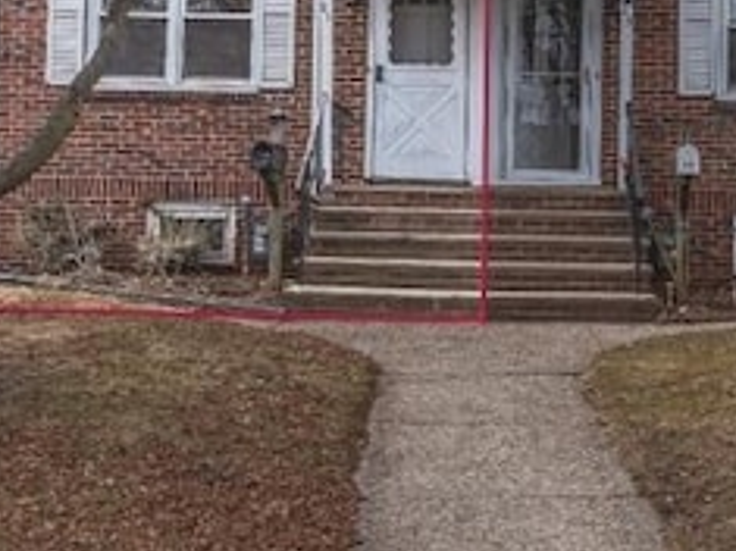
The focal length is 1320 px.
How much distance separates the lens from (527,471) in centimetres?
569

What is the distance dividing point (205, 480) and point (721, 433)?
233 cm

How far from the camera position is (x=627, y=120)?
11.0m

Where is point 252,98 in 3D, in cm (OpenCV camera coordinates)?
(-103, -161, 1196)

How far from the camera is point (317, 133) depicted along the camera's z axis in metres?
11.5

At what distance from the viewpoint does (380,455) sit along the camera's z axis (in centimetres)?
600

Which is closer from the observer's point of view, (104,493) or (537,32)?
(104,493)

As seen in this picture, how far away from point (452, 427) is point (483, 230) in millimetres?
4162

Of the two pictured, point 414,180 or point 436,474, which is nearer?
point 436,474

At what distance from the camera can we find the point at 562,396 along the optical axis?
7095 mm

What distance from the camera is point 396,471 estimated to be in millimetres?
5735

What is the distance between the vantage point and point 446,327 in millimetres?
9401

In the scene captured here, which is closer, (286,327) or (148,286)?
(286,327)

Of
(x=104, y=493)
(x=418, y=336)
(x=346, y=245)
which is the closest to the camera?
(x=104, y=493)

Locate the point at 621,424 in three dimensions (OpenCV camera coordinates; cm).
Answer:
(123, 72, 632)

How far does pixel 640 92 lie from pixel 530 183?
1294 millimetres

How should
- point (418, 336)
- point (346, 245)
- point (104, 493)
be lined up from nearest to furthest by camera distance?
point (104, 493) < point (418, 336) < point (346, 245)

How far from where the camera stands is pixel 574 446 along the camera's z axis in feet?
19.9

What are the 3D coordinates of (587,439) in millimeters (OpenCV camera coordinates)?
(1037, 770, 6177)

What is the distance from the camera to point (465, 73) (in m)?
12.0

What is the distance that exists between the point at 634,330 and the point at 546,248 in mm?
1382

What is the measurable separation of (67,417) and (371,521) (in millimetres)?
1744

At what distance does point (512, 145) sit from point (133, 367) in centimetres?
576
